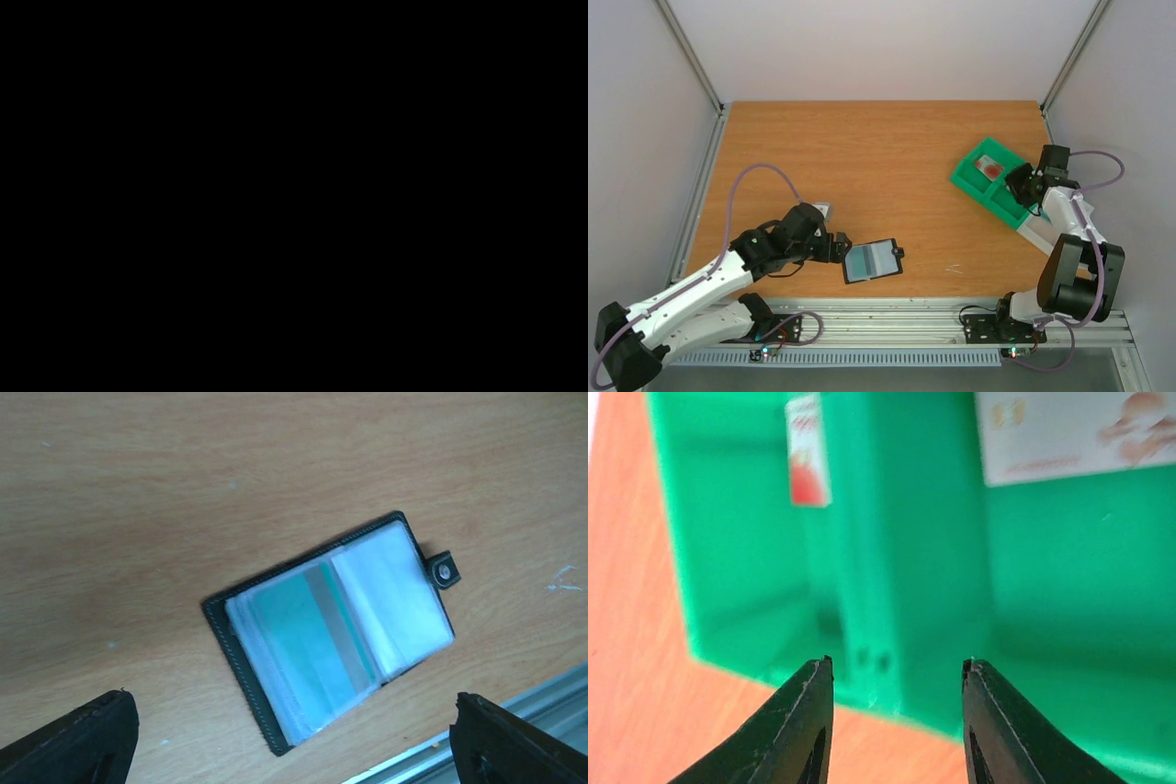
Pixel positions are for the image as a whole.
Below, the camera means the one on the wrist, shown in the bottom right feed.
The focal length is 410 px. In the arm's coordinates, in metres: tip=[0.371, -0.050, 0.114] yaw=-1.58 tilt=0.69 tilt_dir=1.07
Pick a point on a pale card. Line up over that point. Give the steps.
Pale card: pixel (1098, 406)
Going straight down, the gripper lands at: (1032, 588)
Gap right in the picture ≈ 0.024 m
Gap up in the picture ≈ 0.071 m
Picture right, in the arm's axes = (cos(yaw), sin(yaw)) = (cos(-1.58), sin(-1.58)) = (-0.009, -1.000)
Picture up, in the arm's axes = (-sin(yaw), cos(yaw)) = (1.000, -0.009)
Move = gap right · picture right + gap up · picture up = 0.024 · (-0.009, -1.000) + 0.071 · (1.000, -0.009) = (0.071, -0.025) m
Target = tip + move = (0.371, -0.050) + (0.071, -0.025) = (0.442, -0.075) m
Length of the move = √(0.071² + (-0.025)²) = 0.075 m
Lined up to begin with (within 0.02 m)? 0.075 ≥ 0.02, so no
